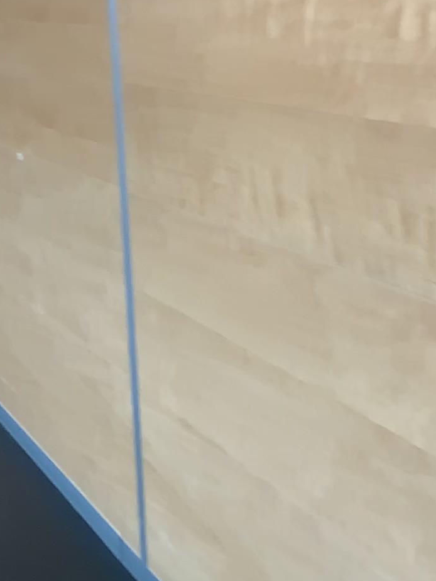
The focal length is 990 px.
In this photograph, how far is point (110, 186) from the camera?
243 cm

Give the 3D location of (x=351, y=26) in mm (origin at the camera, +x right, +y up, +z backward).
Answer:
(204, 404, -1490)

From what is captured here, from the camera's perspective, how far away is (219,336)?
207 centimetres

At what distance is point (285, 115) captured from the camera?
170cm

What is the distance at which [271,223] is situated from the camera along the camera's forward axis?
71.0 inches

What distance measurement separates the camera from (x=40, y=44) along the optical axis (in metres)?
2.74

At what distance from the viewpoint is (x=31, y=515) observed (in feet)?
10.0

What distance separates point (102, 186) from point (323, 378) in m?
0.99

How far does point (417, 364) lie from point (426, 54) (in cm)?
46

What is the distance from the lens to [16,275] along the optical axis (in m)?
3.28

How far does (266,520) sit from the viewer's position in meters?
2.03

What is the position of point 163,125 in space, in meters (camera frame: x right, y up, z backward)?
(-0.12, 0.36, -2.14)

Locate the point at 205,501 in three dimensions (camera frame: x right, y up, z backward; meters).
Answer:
(-0.03, -0.47, -2.28)

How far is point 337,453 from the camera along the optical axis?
1.75 metres
